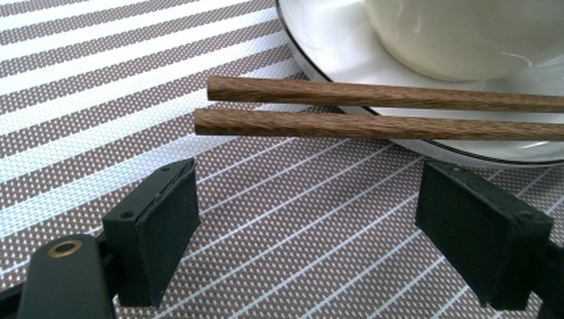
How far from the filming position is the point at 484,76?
5.35 inches

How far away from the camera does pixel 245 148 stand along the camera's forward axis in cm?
13.1

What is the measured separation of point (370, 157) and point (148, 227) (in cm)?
10.3

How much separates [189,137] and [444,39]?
11.8cm

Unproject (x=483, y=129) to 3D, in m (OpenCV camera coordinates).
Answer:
(0.069, -0.010, 0.099)

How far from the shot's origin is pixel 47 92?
0.436 ft

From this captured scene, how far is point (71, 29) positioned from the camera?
15.4 cm

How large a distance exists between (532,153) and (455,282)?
0.06 m

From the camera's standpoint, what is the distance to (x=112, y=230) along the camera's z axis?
0.205 ft

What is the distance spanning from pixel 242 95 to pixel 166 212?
40 millimetres

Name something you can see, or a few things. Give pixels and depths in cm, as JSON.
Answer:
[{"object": "striped placemat", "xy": [100, 93], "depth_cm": 13.6}]

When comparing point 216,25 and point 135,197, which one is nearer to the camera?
point 135,197

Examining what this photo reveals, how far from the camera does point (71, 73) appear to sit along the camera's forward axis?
140mm

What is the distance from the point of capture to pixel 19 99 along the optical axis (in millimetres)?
129

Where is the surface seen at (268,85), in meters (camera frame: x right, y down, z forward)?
(-0.004, -0.023, 0.090)

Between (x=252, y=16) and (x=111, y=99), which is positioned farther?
(x=252, y=16)

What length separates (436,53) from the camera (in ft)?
0.43
